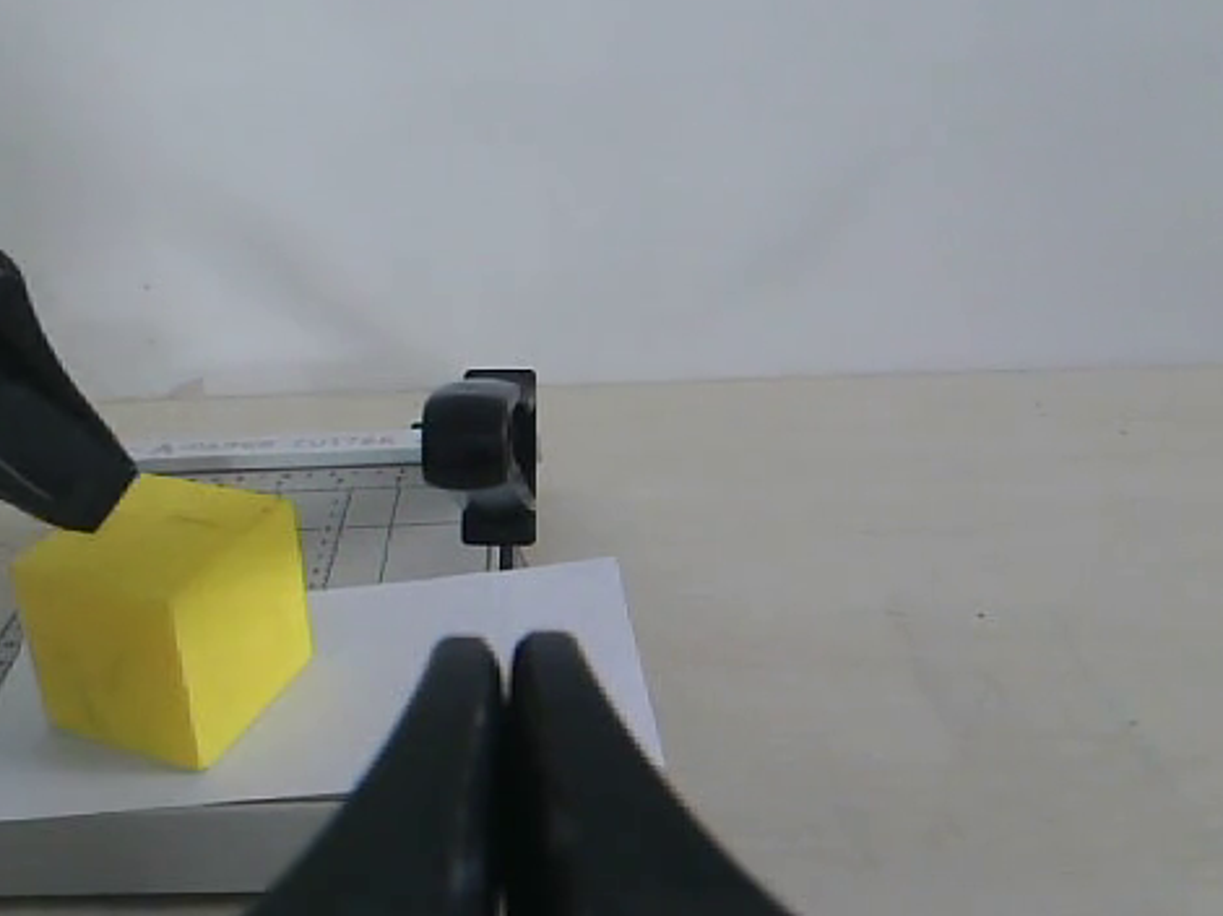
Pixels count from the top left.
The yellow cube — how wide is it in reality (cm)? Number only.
8
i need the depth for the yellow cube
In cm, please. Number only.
36
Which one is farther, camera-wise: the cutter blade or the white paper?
white paper
